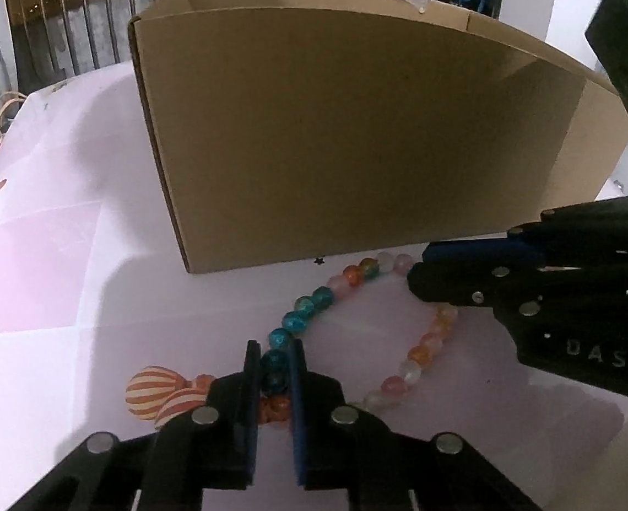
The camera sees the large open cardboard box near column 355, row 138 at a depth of 4.7 inches.
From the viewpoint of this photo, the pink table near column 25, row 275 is 5.6 inches away.
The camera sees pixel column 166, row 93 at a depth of 3.5 inches.
